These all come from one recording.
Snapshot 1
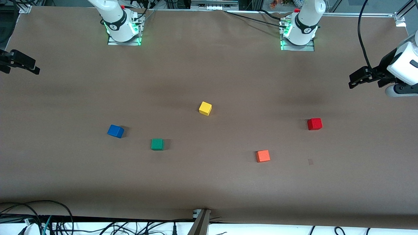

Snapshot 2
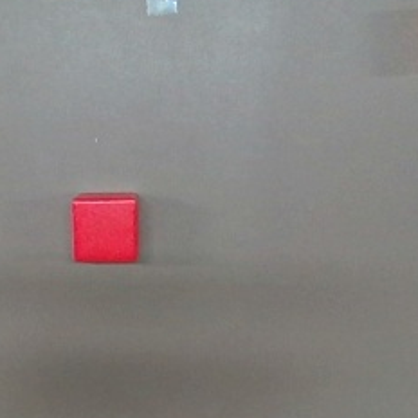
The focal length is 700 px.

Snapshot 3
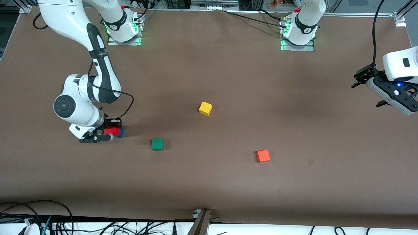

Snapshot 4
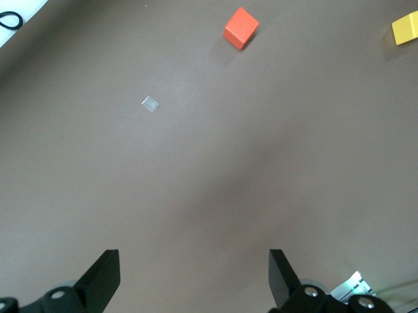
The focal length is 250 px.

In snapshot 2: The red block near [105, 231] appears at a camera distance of 53.6 centimeters.
